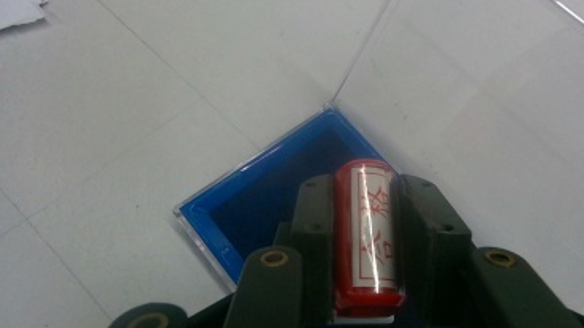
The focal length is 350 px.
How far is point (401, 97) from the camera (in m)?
0.193
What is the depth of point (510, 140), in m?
0.193
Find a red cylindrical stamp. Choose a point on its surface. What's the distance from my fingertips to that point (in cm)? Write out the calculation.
Where the fingertips would meet: pixel (362, 205), depth ~ 11.2 cm
Red cylindrical stamp: pixel (369, 298), depth ~ 8.5 cm
Ahead = object depth - fingertip depth = 8.5 - 11.2 = -2.7 cm
Right of the fingertips ~ 0.0 cm
Down from the fingertips ~ 2.2 cm
Straight-line distance = sqrt(ahead**2 + right**2 + down**2) = sqrt((-2.7)**2 + 0.0**2 + 2.2**2) = 3.5 cm
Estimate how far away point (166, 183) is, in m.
0.157
